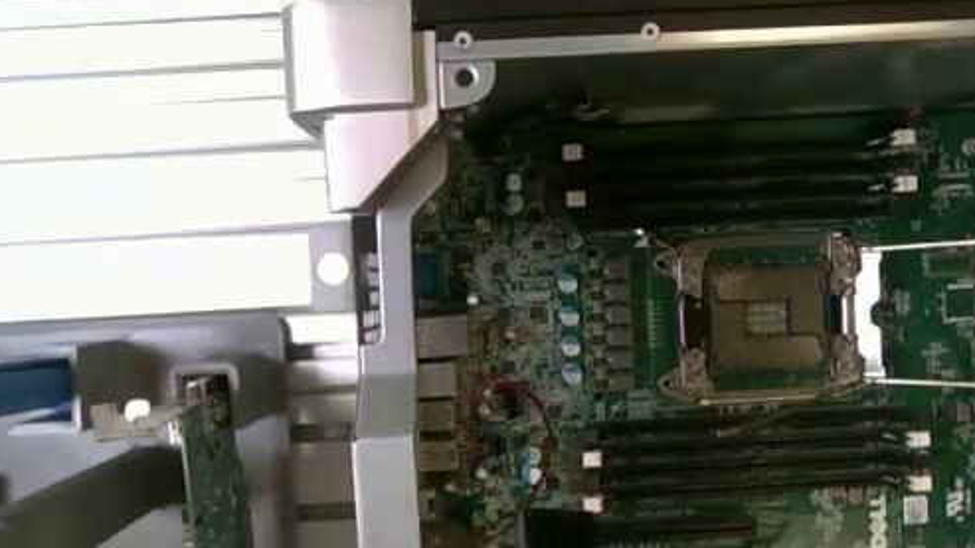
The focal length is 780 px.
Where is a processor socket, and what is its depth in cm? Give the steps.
Pixel: (764, 325)
Endpoints: (680, 322), (846, 314)
Apparent span = √((846 - 680)² + (322 - 314)²) = 166 px
Real span ≈ 7.6 cm
Depth = focal length × real span / apparent span = 780 × 7.6 / 166 = 35.7 cm
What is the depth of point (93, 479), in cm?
31.3
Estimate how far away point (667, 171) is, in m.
0.354
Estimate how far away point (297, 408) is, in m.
0.380
